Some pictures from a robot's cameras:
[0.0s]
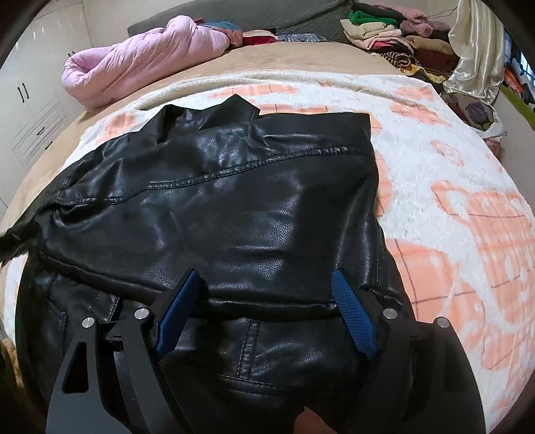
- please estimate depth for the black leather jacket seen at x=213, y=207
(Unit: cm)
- 15.7 cm
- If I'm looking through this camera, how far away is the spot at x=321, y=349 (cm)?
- 9.5 cm
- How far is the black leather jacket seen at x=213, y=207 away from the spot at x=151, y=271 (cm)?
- 7.0 cm
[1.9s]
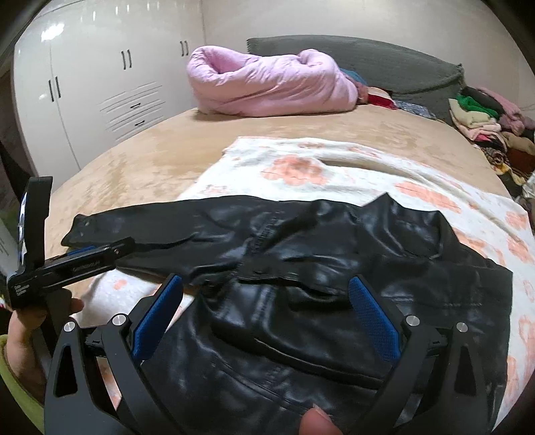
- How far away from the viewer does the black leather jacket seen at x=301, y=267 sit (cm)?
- 21.1 cm
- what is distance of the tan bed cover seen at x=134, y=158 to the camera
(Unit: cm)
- 65.5 cm
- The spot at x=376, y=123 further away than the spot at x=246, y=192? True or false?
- true
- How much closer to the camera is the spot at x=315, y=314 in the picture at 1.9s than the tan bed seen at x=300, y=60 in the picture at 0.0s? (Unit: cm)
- 38.5 cm
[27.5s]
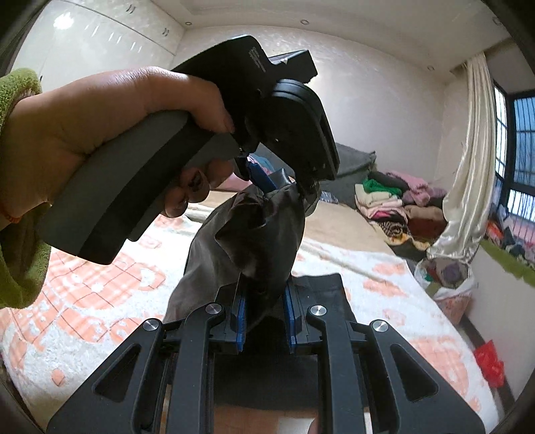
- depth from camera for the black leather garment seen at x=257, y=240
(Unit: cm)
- 9.1 cm
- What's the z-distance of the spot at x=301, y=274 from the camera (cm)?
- 46.5 cm
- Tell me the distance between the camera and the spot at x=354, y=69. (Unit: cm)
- 186.1 cm
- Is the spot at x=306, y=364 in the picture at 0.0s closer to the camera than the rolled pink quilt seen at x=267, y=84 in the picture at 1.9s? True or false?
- true
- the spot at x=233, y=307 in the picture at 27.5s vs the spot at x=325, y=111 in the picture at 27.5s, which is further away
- the spot at x=325, y=111 in the picture at 27.5s
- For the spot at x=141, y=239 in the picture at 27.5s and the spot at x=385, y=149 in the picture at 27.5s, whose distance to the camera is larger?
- the spot at x=385, y=149 in the picture at 27.5s
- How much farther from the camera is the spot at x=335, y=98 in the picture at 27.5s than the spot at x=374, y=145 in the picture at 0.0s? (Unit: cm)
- 178.9 cm
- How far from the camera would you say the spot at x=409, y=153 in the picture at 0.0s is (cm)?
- 20.2 cm
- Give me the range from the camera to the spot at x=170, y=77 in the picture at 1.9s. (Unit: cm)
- 176.6 cm
